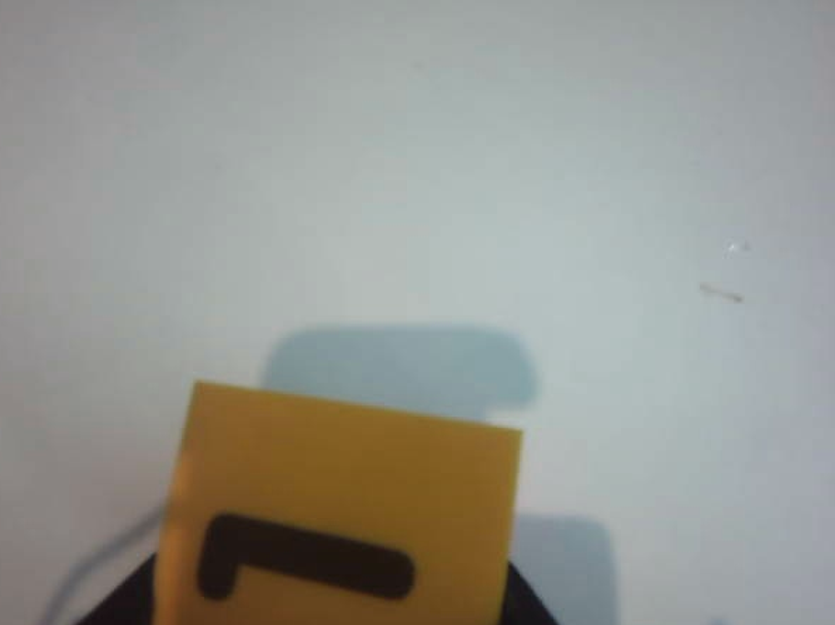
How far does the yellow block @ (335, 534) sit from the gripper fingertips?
It measures 0.9 centimetres.
